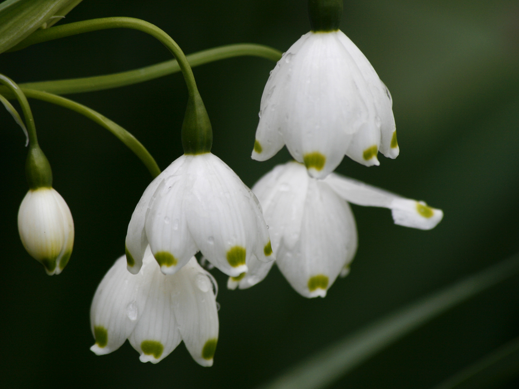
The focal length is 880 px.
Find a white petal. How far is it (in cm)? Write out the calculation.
Position in the image: (375, 98)
Edge pixels: (339, 30), (397, 156)
Size in the image = √((397 - 339)² + (156 - 30)²) = 139 px
True size ≈ 1.6 cm
Distance from the camera = focal length × true size / size in the image = 880 × 1.6 / 139 = 10.1 cm
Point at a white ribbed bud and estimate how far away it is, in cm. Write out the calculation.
Position in the image: (46, 228)
Edge pixels: (38, 188), (57, 274)
Size in the image = √((57 - 38)² + (274 - 188)²) = 88 px
True size ≈ 1.1 cm
Distance from the camera = focal length × true size / size in the image = 880 × 1.1 / 88 = 11.0 cm
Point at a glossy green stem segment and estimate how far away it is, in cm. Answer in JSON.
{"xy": [115, 77], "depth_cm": 12.0}
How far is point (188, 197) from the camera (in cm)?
10.2
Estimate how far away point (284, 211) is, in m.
0.128
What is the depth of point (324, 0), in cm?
10.5
